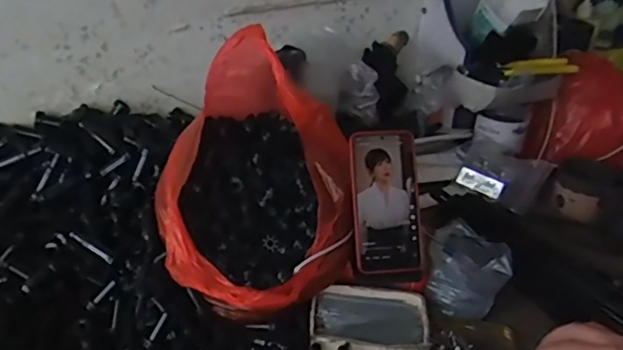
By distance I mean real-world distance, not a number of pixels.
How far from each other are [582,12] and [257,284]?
1.01 metres

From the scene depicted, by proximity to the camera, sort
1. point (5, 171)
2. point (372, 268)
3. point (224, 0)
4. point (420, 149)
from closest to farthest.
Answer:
point (372, 268), point (5, 171), point (224, 0), point (420, 149)

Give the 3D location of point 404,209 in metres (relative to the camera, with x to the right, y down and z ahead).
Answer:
(0.109, 0.040, 0.660)

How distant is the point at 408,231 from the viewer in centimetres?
65.9

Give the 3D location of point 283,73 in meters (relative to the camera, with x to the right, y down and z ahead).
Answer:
(-0.031, -0.115, 0.643)

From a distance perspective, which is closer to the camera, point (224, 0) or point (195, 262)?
point (195, 262)

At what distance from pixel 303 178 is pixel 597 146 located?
0.66 meters

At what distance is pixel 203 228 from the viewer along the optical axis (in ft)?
2.04

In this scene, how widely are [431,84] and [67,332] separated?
0.68m

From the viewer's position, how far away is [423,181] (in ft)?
3.07

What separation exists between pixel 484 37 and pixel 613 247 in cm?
45.0

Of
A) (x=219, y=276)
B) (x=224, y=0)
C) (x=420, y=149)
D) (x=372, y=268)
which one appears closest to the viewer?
(x=219, y=276)

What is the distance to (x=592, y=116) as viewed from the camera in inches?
39.30

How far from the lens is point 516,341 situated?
652mm

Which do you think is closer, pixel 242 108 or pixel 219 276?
pixel 219 276

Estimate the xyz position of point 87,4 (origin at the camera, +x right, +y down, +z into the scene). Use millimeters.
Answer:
(-302, -229, 763)

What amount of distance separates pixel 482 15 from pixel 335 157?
51.7 cm

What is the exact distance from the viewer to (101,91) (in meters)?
0.83

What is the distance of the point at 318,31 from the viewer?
2.909 feet

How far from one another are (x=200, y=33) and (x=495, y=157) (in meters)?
0.51

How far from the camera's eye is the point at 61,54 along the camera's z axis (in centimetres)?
77.6

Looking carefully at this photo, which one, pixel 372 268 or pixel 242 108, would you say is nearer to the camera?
pixel 372 268

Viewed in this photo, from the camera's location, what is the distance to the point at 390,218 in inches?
25.78
